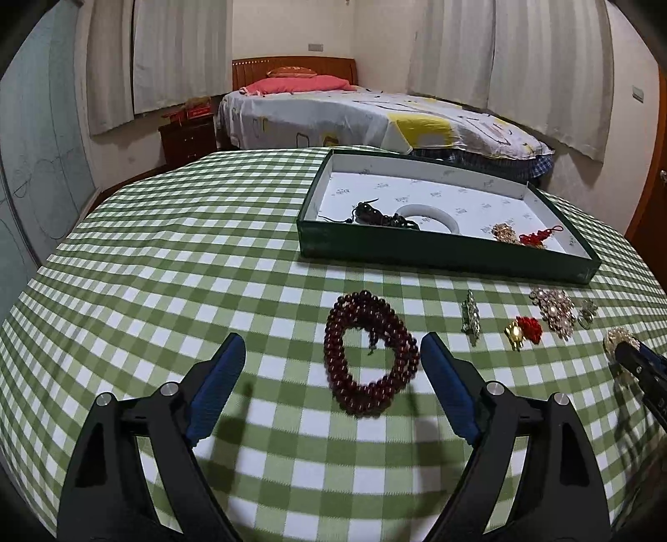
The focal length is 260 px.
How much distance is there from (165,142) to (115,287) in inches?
78.99

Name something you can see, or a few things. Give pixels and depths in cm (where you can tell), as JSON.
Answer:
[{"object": "red knot", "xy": [538, 237], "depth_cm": 23.0}, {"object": "green tray", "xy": [442, 254], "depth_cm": 19.2}, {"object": "dark red bead bracelet", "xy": [371, 354]}, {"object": "white bangle", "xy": [434, 214]}]

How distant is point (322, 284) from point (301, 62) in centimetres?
274.7

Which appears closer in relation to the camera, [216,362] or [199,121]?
[216,362]

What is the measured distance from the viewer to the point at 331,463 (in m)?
0.098

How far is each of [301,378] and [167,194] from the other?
14.18 inches

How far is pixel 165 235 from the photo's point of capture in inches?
9.38

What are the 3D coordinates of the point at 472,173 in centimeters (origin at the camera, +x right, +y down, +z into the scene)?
(21.3, -14.7, 33.4)

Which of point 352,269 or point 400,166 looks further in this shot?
point 400,166

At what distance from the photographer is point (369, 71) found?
215.2 centimetres

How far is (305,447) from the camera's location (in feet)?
0.342

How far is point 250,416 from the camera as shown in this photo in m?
0.115

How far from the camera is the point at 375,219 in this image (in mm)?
237

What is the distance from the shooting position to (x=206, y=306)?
17.0 cm

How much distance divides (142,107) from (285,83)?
124.1 cm

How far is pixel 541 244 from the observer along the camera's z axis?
0.763 feet

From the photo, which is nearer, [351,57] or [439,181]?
[439,181]

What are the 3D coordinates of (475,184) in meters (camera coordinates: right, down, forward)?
(0.220, -0.133, 0.343)
